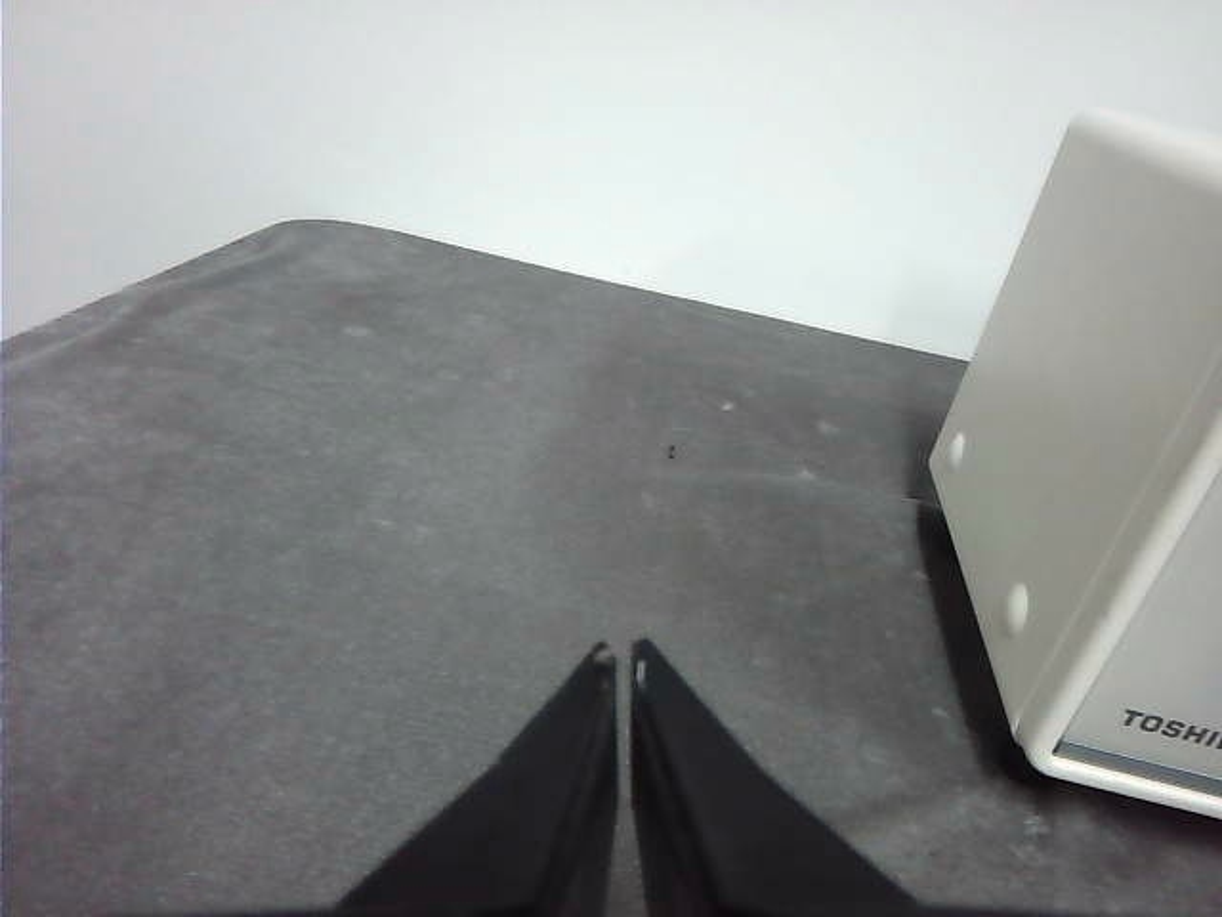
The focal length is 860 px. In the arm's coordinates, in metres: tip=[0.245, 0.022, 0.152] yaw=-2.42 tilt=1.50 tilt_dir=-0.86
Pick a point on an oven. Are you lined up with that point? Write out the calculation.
Oven: at (1089, 438)
Where the gripper would land, going straight down: below the image
Gap right in the image ≈ 0.152 m
Gap up in the image ≈ 0.157 m
Image right, in the arm's axes = (cos(yaw), sin(yaw)) = (cos(-2.42), sin(-2.42)) = (-0.751, -0.661)
Image up, in the arm's axes = (-sin(yaw), cos(yaw)) = (0.661, -0.751)
Move = gap right * image right + gap up * image up = 0.152 * (-0.751, -0.661) + 0.157 * (0.661, -0.751) = (-0.010, -0.218) m
New position = tip + move = (0.245, 0.022) + (-0.010, -0.218) = (0.235, -0.196) m
Distance to move = sqrt((-0.010)^2 + (-0.218)^2) = 0.218 m
Lined up (within 0.02 m)? 0.218 >= 0.02, so no
